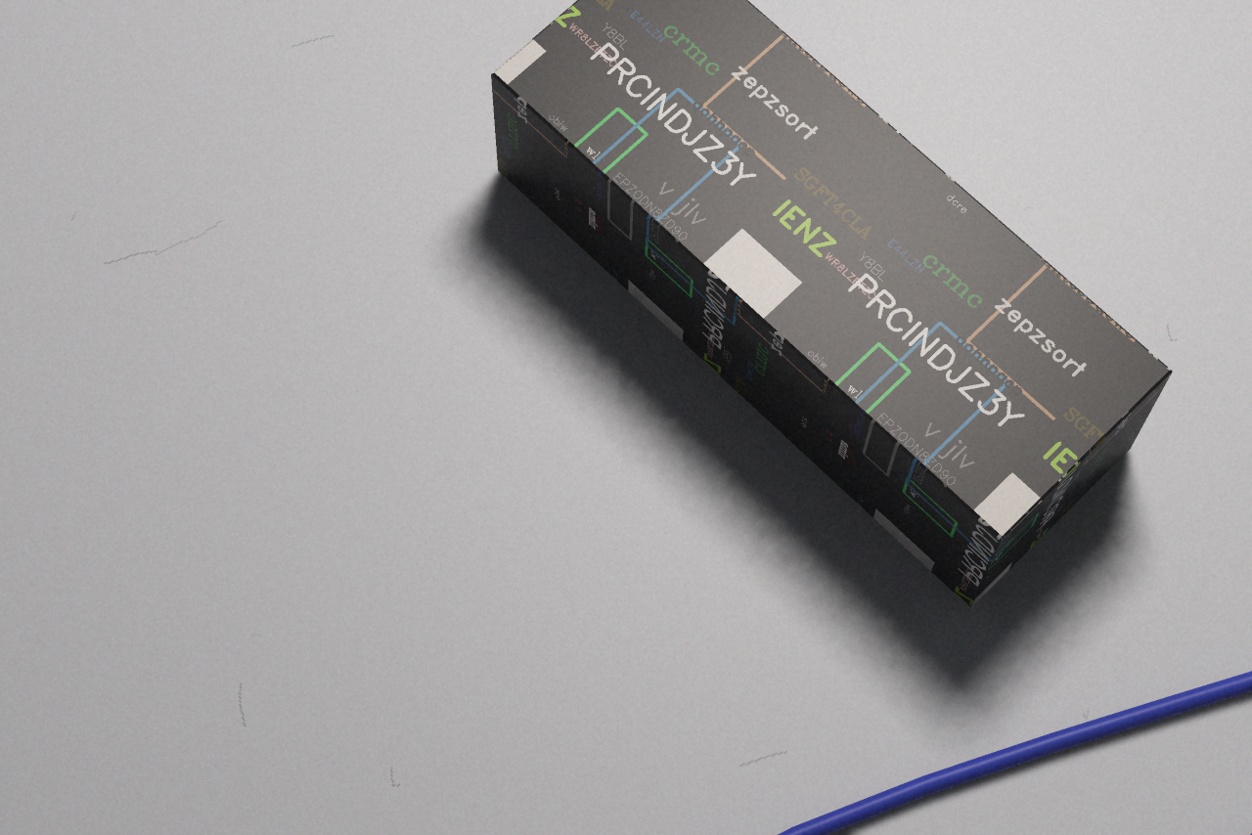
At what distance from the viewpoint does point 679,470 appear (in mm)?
804

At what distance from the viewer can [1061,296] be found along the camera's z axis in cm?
75.6

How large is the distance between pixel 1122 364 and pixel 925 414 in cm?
5.9

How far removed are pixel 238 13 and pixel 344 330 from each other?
0.12 meters

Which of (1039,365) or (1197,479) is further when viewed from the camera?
(1197,479)

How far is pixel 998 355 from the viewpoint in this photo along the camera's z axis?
0.75 meters

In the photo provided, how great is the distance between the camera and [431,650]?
2.568 ft

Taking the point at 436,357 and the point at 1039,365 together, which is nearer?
the point at 1039,365

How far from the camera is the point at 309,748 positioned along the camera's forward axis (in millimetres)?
772

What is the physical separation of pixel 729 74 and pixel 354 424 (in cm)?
15.7

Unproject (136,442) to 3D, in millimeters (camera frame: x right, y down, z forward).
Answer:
(-150, 8, 805)

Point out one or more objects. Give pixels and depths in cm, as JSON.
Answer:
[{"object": "box", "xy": [826, 273], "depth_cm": 75.7}]

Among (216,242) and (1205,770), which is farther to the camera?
(216,242)

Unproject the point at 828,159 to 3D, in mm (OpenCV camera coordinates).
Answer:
(59, -75, 771)

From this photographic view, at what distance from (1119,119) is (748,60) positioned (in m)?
0.14

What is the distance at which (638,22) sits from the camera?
2.579 feet

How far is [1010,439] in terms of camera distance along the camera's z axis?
740 mm

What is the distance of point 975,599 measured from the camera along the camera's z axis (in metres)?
0.78
